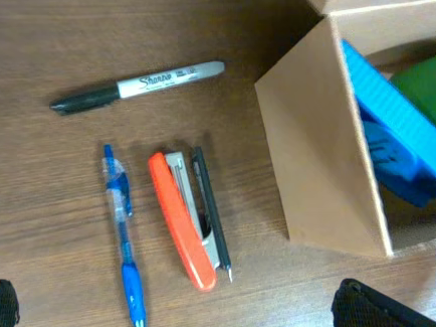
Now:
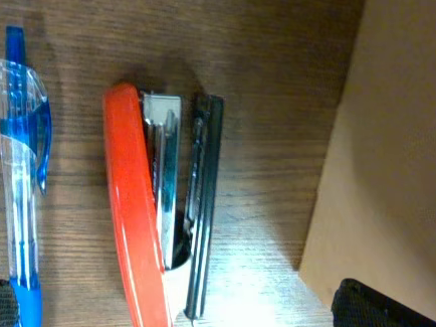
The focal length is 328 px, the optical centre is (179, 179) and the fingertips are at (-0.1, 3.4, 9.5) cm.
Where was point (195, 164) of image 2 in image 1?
[200, 185]
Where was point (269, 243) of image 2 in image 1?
[261, 224]
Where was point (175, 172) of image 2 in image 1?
[190, 190]
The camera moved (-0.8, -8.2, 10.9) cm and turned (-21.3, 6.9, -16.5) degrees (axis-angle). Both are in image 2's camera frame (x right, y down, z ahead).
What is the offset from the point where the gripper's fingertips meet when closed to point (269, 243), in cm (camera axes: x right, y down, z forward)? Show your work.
Match in image 1: (261, 224)
Lens distortion: small
With the camera's turn undone = (261, 224) rotated by (21.3, -6.9, 16.5) degrees = (222, 118)
Shift in y = 118 - 243 = -125 px
Pixels from centre = 118 - 179 = -61 px
Depth = (focal length * move down - pixels from centre * move ahead) / shift = (328 * (-8.2) - (-61) * 10.9) / (-125) = (-2689.6 - (-664.9)) / (-125) = -2024.7 / (-125) = 16.2 cm
Right of the camera = (x - centre x) * depth / focal length = (269 - 179) * 16.2 / 328 = 4.4 cm
Down from the camera = (y - centre y) * depth / focal length = (243 - 179) * 16.2 / 328 = 3.2 cm
From the fingertips = (right, down, depth) - fingertips = (4.4, 3.2, 16.2) - (-0.1, 3.4, 9.5) = (4.5, -0.2, 6.7) cm
Would closing now pinch that exact spot? no
